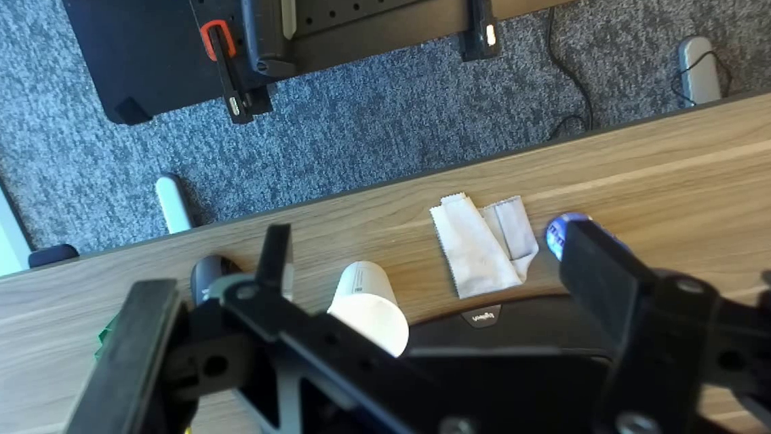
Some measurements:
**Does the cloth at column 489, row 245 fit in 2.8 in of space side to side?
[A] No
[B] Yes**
A

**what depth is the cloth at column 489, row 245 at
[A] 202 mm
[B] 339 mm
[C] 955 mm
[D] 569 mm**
D

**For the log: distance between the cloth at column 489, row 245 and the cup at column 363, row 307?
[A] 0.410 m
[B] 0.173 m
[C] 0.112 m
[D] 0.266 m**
B

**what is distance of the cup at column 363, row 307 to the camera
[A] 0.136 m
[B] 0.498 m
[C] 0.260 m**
B

